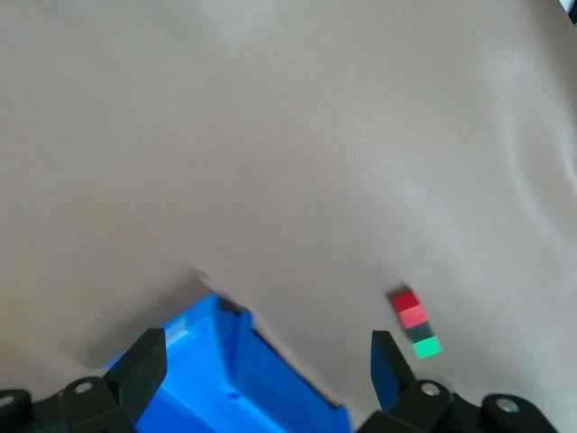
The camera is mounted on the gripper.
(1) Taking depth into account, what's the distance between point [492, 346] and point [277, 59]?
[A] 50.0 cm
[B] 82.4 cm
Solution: [A] 50.0 cm
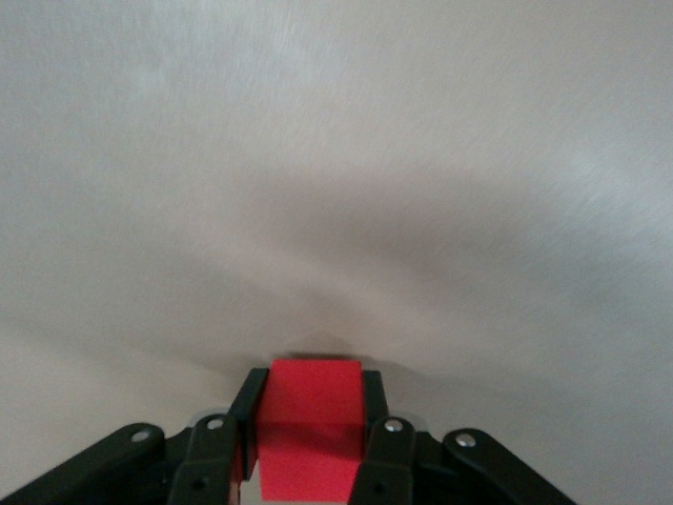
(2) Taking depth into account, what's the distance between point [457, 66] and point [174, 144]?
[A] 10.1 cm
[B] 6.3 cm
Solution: [A] 10.1 cm
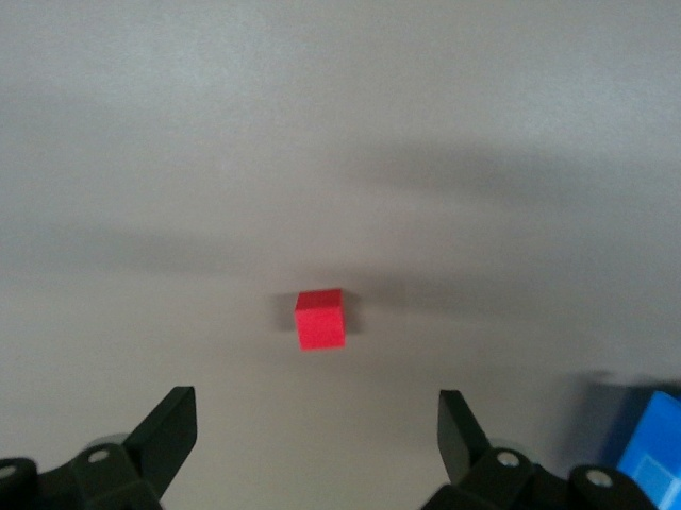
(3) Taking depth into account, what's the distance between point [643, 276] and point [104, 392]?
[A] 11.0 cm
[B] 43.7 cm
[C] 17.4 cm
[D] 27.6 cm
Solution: [B] 43.7 cm
